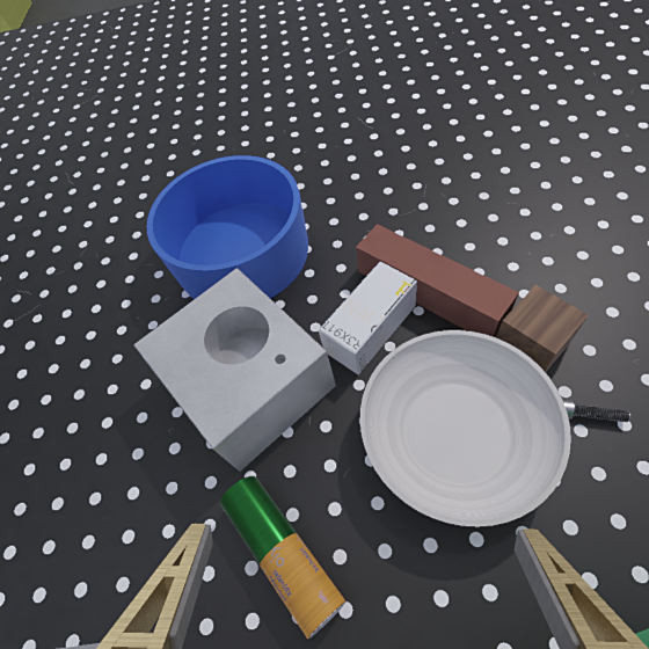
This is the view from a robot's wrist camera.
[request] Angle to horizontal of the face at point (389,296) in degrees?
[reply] approximately 0°
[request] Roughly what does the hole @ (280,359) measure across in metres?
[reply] approximately 0.006 metres
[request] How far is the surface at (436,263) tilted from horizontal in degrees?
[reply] approximately 0°
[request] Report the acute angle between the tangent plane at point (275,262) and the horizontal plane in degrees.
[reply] approximately 88°
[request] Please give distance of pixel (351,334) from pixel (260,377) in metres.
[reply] approximately 0.055 metres
